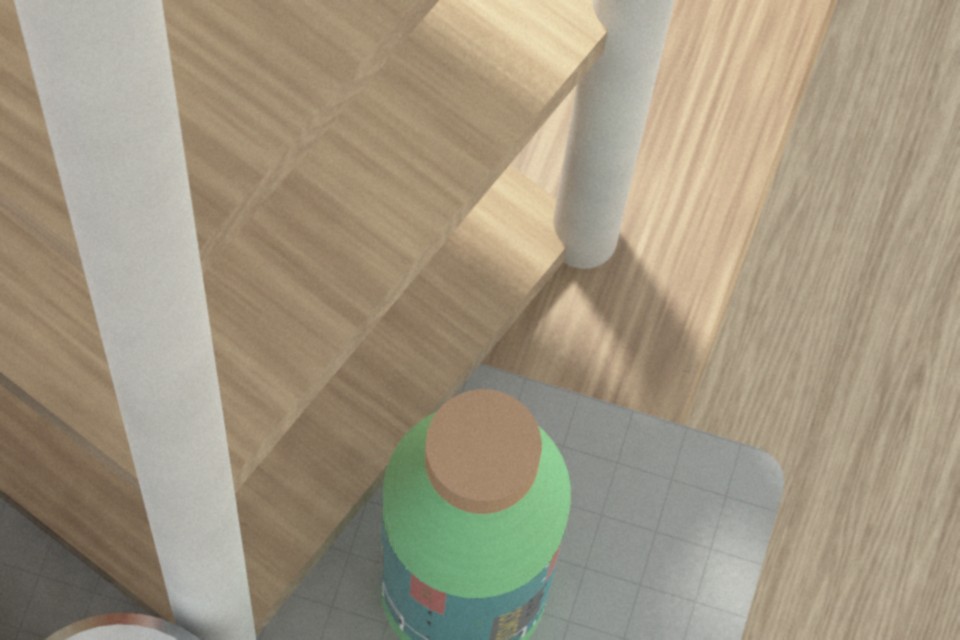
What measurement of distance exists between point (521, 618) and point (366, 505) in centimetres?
8.0

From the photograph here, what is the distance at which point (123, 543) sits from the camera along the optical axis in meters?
0.912

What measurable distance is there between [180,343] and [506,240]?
1.229 feet

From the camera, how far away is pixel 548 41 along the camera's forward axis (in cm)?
78.8

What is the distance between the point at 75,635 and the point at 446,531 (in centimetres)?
10.1

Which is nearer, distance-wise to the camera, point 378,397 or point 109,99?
point 109,99

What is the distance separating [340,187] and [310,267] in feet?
0.075

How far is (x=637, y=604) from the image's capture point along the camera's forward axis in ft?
3.040

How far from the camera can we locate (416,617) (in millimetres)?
875

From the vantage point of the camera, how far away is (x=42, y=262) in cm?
76.3

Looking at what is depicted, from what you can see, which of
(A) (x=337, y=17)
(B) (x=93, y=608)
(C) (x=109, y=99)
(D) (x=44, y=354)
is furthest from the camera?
(B) (x=93, y=608)

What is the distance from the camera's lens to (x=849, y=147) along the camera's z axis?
6.369ft

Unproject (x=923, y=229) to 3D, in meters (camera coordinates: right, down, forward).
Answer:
(0.283, -0.058, 1.925)

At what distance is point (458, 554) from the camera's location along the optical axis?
806 mm

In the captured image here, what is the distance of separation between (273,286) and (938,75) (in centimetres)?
125.5

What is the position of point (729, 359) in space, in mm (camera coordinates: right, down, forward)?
(156, 25, 1893)

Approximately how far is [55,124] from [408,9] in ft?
0.475

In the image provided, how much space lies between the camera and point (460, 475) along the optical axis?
2.544 feet

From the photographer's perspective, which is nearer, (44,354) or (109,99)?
(109,99)

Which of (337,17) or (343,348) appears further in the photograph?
(343,348)

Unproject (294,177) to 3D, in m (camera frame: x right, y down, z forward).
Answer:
(-0.047, -0.036, 0.773)

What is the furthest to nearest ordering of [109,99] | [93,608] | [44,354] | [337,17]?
[93,608] > [44,354] > [337,17] > [109,99]

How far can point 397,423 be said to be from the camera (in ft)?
3.041
